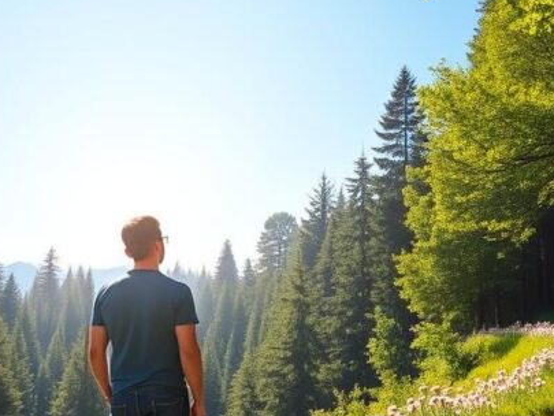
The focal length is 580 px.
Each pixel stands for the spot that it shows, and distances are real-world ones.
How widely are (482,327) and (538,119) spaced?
2105 centimetres

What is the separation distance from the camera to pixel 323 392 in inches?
1629

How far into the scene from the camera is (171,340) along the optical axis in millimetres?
4380

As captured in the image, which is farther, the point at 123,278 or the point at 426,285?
the point at 426,285

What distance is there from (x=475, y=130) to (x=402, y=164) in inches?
1010

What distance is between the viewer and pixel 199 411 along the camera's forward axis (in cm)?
431

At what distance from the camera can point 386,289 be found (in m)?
39.4

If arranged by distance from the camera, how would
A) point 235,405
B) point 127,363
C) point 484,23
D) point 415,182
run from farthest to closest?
1. point 235,405
2. point 415,182
3. point 484,23
4. point 127,363

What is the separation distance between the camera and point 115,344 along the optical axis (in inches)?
174

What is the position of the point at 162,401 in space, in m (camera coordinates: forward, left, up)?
(4.23, 0.75, -1.36)

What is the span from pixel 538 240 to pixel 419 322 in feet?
36.3

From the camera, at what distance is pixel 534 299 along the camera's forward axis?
40545 mm

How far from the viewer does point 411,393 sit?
468 inches

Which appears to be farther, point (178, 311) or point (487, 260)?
point (487, 260)

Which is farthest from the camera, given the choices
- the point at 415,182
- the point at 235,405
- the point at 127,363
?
the point at 235,405

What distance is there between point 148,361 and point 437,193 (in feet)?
67.0

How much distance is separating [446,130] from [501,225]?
3898mm

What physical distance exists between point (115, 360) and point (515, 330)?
77.1ft

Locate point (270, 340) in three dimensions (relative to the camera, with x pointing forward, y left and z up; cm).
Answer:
(4816, 23, -1091)

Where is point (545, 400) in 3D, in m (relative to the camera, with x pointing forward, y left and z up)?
(7.94, -4.07, -2.93)

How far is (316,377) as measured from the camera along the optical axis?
4131 cm

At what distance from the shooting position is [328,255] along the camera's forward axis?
54347 millimetres

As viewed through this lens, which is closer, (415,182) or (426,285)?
(426,285)
